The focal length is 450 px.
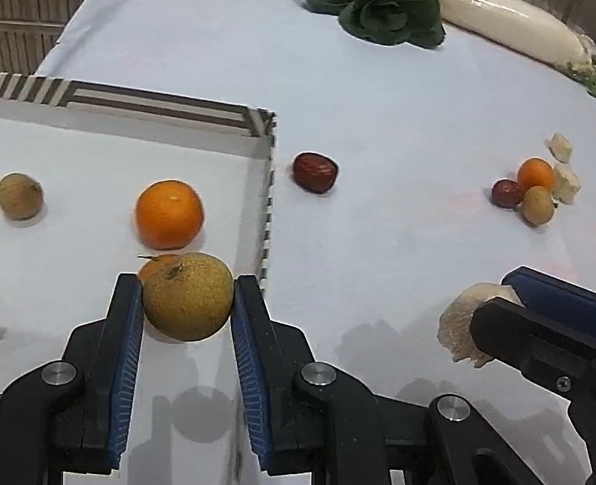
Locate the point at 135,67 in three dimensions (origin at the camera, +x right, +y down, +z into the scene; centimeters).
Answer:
(-12.4, -13.7, 31.6)

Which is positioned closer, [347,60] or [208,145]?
[208,145]

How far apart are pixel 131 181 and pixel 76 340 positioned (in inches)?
6.70

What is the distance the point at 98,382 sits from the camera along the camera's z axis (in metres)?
0.077

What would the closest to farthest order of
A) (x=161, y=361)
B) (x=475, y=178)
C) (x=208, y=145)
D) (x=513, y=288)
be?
(x=513, y=288)
(x=161, y=361)
(x=208, y=145)
(x=475, y=178)

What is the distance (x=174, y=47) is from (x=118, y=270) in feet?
0.745

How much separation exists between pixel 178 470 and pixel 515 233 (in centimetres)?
26.2

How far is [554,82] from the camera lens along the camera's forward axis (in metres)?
0.511

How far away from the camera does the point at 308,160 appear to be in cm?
26.6

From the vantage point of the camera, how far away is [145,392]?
17.3cm

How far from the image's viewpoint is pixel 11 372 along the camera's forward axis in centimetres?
15.7

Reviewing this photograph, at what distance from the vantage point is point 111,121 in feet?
0.829

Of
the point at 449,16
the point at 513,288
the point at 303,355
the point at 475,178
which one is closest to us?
the point at 303,355

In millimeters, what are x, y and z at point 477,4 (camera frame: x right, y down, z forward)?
(251, -289, 494)

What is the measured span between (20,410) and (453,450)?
0.074 metres

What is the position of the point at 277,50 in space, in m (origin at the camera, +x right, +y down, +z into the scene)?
(-0.013, -0.169, 0.376)

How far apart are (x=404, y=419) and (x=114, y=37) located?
1.238ft

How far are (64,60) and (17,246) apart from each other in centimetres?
20.3

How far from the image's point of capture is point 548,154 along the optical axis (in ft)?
1.253

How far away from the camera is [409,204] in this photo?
0.288 meters

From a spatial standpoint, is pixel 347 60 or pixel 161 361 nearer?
pixel 161 361

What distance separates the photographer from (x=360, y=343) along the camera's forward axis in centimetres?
21.7

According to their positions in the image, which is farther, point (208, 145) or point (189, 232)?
point (208, 145)
